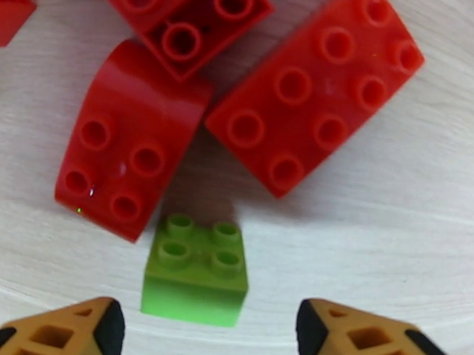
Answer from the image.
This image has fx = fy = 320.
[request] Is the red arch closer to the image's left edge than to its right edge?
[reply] Yes
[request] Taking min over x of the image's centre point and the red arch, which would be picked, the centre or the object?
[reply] The object
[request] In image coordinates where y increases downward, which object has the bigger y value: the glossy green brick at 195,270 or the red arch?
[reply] The glossy green brick
